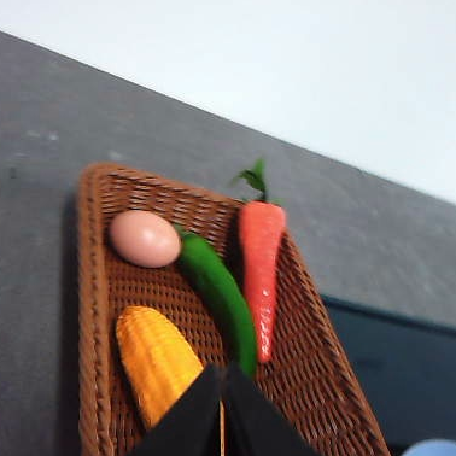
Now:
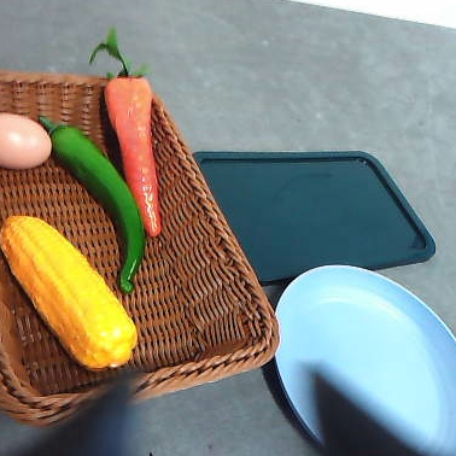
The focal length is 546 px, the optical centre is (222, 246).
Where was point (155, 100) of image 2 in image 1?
[285, 230]
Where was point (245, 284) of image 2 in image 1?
[368, 434]
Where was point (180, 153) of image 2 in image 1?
[304, 283]
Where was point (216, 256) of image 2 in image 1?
[334, 396]
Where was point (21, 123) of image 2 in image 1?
[157, 223]
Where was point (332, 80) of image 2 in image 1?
[439, 258]
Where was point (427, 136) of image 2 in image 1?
out of view
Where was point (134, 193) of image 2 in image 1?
[252, 312]
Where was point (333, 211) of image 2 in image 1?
[445, 387]
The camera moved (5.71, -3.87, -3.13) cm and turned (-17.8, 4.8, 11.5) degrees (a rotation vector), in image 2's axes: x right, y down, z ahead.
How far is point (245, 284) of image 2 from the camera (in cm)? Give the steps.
Match in image 1: (368, 434)
Lens distortion: small
Corrected for the turn = (368, 434) rotated by (17.8, -4.8, -11.5) degrees = (330, 231)
Parallax in x = 330 - 245 = 85 px
Pixels from centre = 330 - 222 = 108 px
Depth = (focal length * move right - pixels from centre * move ahead) / parallax = (546 * 5.71 - 108 * (-3.13)) / 85 = (3117.66 - (-338.04)) / 85 = 3455.7 / 85 = 40.7 cm
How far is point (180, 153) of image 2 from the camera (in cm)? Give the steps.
Match in image 1: (304, 283)
Lens distortion: small
Corrected for the turn = (304, 283) rotated by (17.8, -4.8, -11.5) degrees = (248, 99)
Parallax in x = 248 - 180 = 68 px
Pixels from centre = 248 - 222 = 26 px
Depth = (focal length * move right - pixels from centre * move ahead) / parallax = (546 * 5.71 - 26 * (-3.13)) / 68 = (3117.66 - (-81.38)) / 68 = 3199.04 / 68 = 47.0 cm
